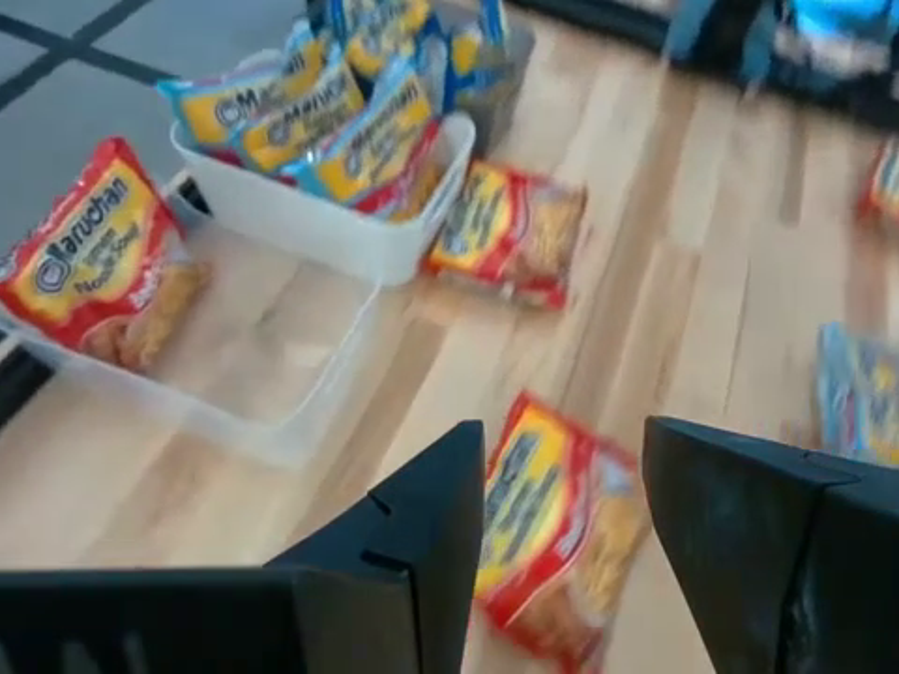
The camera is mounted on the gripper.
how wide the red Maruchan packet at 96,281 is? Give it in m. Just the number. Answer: 0.100
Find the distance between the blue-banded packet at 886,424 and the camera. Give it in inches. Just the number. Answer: 16.4
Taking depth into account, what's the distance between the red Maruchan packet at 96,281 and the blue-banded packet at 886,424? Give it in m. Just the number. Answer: 0.518
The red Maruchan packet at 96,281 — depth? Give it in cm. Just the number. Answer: 35.7
